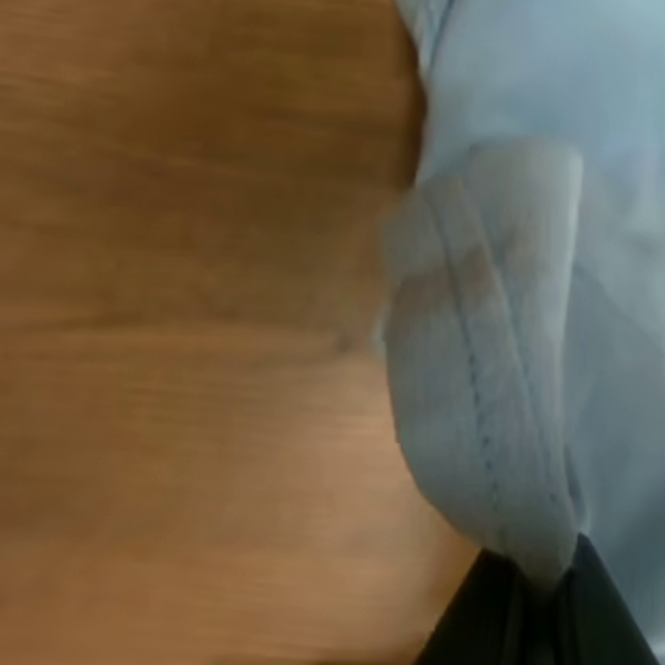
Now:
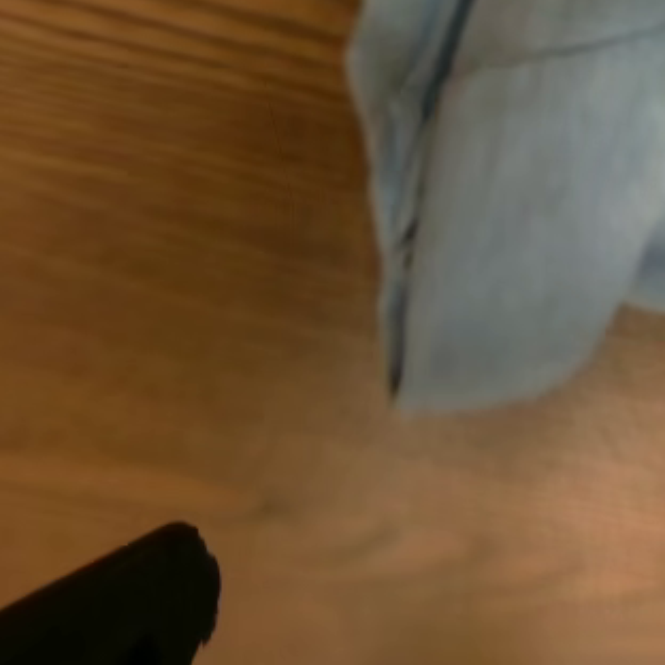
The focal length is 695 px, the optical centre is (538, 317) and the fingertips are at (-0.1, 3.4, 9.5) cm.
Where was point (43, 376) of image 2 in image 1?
[158, 255]
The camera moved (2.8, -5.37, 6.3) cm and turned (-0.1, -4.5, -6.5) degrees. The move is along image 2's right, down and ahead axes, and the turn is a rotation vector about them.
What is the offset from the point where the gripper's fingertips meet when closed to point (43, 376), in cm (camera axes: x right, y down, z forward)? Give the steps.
Match in image 1: (158, 255)
Lens distortion: small
Without the rotation = (158, 255) rotated by (0.1, 4.5, 6.5) degrees = (235, 218)
Parallax in x = 235 - 43 = 192 px
Pixels from centre = 235 - 538 = -303 px
Depth = (focal length * move right - pixels from centre * move ahead) / parallax = (695 * 2.8 - (-303) * 6.3) / 192 = (1946 - (-1908.9)) / 192 = 3854.9 / 192 = 20.1 cm
Right of the camera ≈ -14.5 cm
Down from the camera ≈ 1.7 cm
Offset = (right, down, depth) - fingertips = (-14.5, 1.7, 20.1) - (-0.1, 3.4, 9.5) = (-14.4, -1.7, 10.6) cm
Between the fingers? no
